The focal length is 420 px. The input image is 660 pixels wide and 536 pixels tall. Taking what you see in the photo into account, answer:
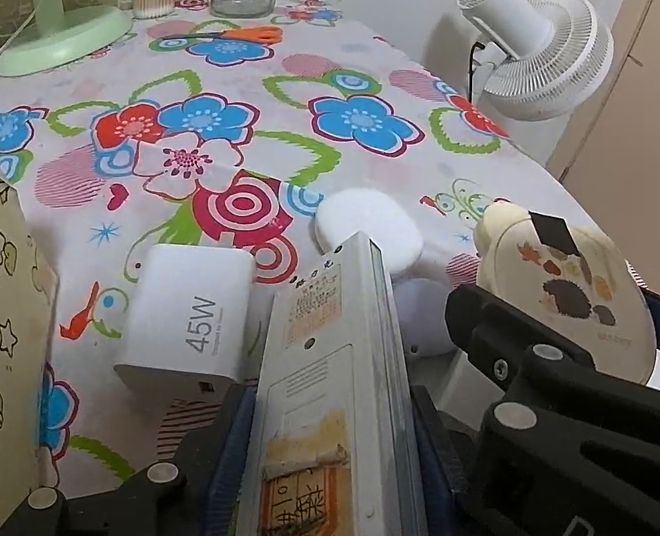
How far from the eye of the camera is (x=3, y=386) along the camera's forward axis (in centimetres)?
10.1

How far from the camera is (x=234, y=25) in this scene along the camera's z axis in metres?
0.398

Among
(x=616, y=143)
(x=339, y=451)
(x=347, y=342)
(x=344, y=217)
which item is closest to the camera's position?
(x=339, y=451)

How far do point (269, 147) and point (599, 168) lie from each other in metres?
1.149

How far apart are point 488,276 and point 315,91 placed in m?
0.243

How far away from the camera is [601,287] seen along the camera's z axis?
4.82 inches

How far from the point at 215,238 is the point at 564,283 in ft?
0.511

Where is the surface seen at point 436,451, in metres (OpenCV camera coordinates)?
(0.023, 0.040, 0.082)

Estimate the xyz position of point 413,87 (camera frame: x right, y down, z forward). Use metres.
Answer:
(0.074, -0.162, 0.340)

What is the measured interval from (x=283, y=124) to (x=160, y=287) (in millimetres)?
164

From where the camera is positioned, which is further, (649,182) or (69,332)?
(649,182)

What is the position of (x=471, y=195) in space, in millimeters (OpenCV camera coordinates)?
(89, -46, 249)

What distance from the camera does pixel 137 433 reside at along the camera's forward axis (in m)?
0.135

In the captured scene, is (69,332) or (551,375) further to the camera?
(69,332)

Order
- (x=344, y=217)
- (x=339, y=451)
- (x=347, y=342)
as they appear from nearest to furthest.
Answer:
1. (x=339, y=451)
2. (x=347, y=342)
3. (x=344, y=217)

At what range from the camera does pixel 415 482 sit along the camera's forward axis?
84mm

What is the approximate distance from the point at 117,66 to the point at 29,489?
0.354 meters

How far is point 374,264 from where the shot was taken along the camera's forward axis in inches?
5.72

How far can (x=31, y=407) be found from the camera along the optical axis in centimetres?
11.8

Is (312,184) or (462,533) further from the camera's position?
(312,184)

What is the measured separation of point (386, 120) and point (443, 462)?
0.862 feet

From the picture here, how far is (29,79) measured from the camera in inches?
11.91

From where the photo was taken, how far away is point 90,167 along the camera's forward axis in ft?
0.729
